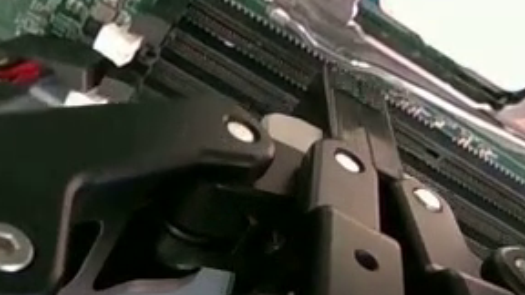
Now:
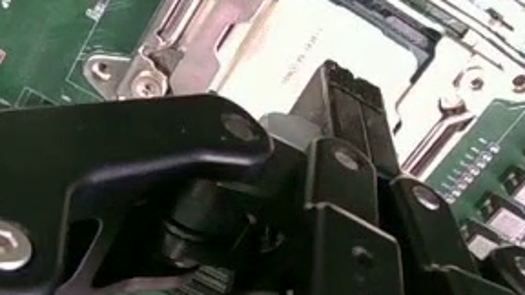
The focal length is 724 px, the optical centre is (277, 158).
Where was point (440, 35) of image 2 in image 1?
out of view
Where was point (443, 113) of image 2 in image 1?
out of view
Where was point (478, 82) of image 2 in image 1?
out of view
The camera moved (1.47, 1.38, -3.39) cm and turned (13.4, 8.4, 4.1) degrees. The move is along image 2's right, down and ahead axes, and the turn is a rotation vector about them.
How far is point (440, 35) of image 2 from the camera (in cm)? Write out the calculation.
Match in image 1: out of view, so can't triangulate
Depth ~ 17.6 cm
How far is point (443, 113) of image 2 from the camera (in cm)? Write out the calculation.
Match in image 1: out of view, so can't triangulate
Depth ~ 18.7 cm
